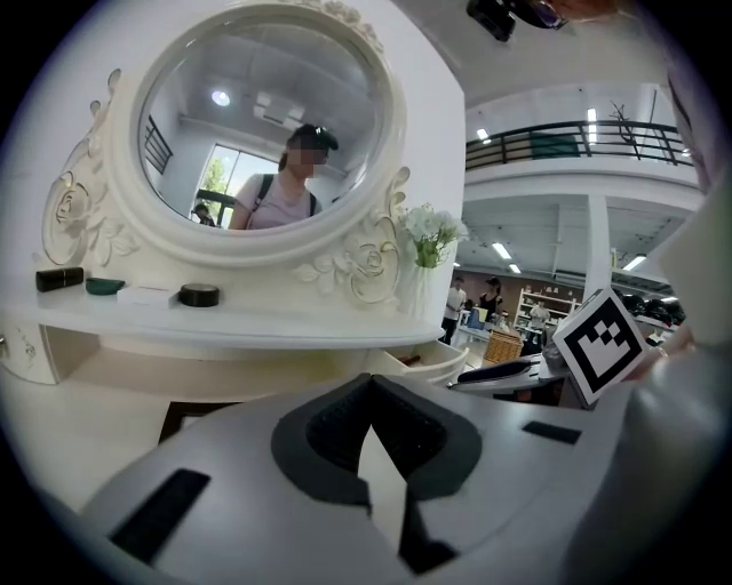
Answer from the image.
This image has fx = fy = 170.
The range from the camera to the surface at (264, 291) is 0.231 m.
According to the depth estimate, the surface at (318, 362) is 0.276 m from the camera.
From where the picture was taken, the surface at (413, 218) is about 0.341 m away.
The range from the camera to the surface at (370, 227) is 0.312 m.
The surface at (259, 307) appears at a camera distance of 0.227 m.
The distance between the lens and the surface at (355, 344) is 0.184 m.
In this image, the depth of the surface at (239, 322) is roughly 0.154 m.
